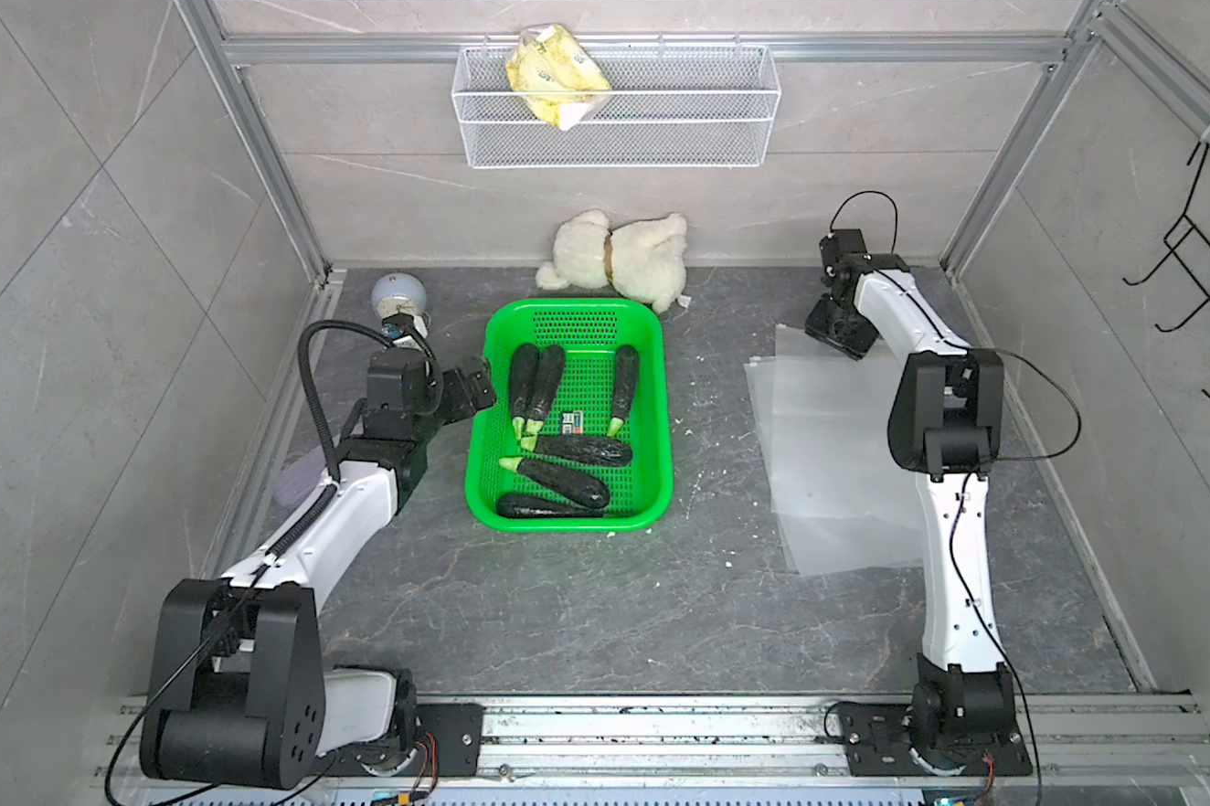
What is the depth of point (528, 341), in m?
1.077
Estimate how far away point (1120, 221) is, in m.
0.897
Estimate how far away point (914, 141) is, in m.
1.066
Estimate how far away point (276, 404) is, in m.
1.104
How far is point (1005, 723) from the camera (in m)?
0.654
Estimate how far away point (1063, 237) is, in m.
1.003
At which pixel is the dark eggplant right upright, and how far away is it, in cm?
(627, 358), 103.8 cm
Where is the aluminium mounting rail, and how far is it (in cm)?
(1087, 753), 75.9 cm
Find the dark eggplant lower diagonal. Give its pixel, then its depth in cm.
(554, 482), 91.7 cm
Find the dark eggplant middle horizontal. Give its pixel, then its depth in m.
(600, 450), 0.938 m
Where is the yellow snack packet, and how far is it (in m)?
(555, 73), 0.886 m
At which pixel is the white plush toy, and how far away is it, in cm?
(642, 261), 111.5 cm
